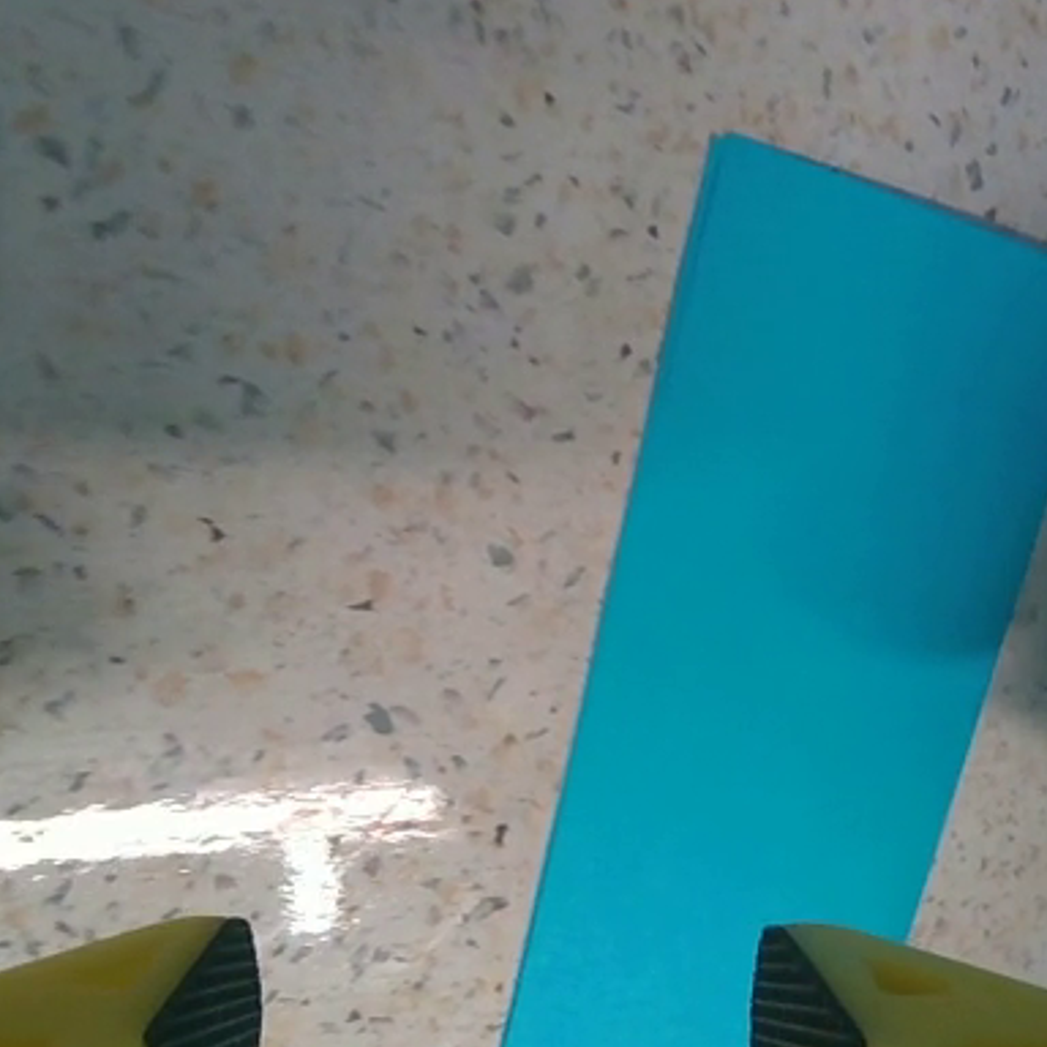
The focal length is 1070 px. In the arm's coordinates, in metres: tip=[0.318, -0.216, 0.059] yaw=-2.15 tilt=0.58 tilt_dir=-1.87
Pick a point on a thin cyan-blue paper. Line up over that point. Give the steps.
Thin cyan-blue paper: pixel (876, 361)
Where the gripper would land: (297, 747)
Gap right in the image ≈ 0.097 m
Gap up in the image ≈ 0.042 m
Image right, in the arm's axes = (cos(yaw), sin(yaw)) = (cos(-2.15), sin(-2.15)) = (-0.547, -0.837)
Image up, in the arm's axes = (-sin(yaw), cos(yaw)) = (0.837, -0.547)
Move = gap right × image right + gap up × image up = 0.097 × (-0.547, -0.837) + 0.042 × (0.837, -0.547) = (-0.018, -0.104) m
New position = tip + move = (0.318, -0.216) + (-0.018, -0.104) = (0.300, -0.320) m
Distance to move = √((-0.018)² + (-0.104)²) = 0.106 m
Lined up before moving (within 0.02 m)? 0.106 ≥ 0.02, so no
